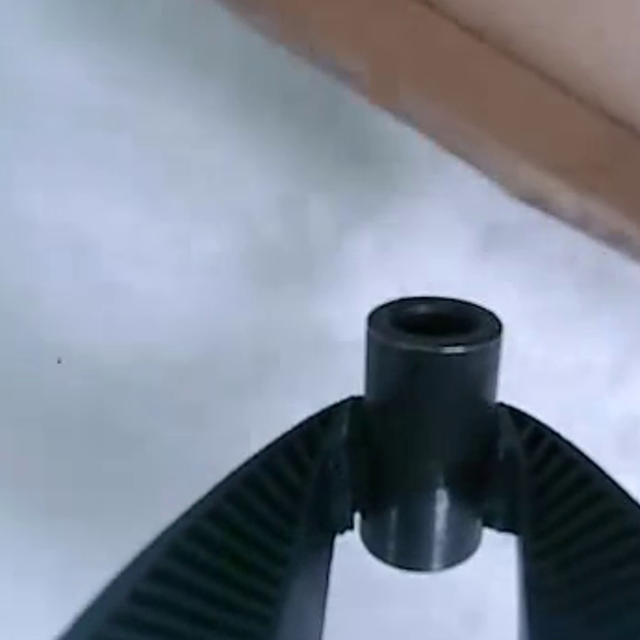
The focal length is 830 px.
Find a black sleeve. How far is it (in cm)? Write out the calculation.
Pixel: (433, 364)
Opposite edges: (424, 570), (435, 297)
Span in pixels = √((435 - 424)² + (570 - 297)²) = 273 px
Real span ≈ 4.1 cm
Depth = focal length × real span / span in pixels = 830 × 4.1 / 273 = 12.5 cm
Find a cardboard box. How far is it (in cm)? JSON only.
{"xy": [579, 182], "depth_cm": 10.8}
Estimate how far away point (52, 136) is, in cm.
14.7
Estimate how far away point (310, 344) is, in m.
0.171
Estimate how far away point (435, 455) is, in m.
0.119
